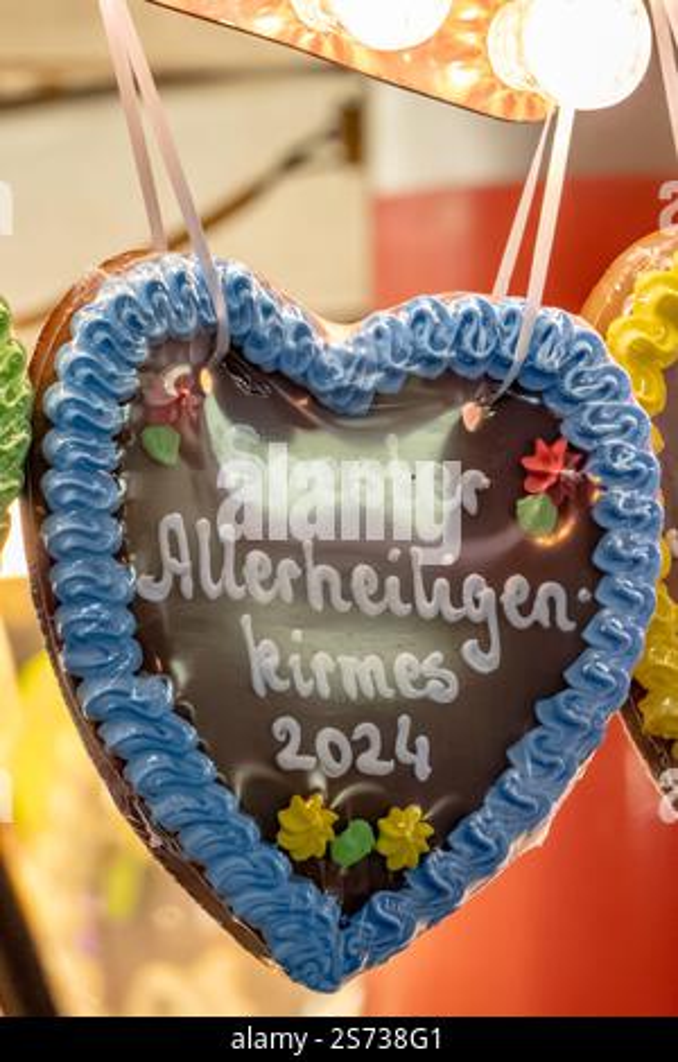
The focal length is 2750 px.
Q: The white ribbon near column 541, row 236 is how far from the camera?
A: The camera is 83.3 cm from the white ribbon near column 541, row 236.
Q: How far away does the red icing flower near column 552, row 471 sit from the point where this was shot?
A: Estimated at 82.8 cm.
Q: For the log: distance between the white ribbon near column 541, row 236 and the red icing flower near column 552, row 471?
A: I'd say 7.1 cm.
Q: Estimate how far from the lens the blue piped icing border near column 342, row 392 is.
A: That's 81.1 cm.
Q: Please report the distance between the lens and the point at column 457, row 857.
A: I'd say 81.6 cm.
Q: What's the camera's distance to the point at column 161, row 615?
A: I'd estimate 78.4 cm.
Q: What's the depth of the point at column 430, row 692 in this frame?
A: The depth is 81.3 cm.
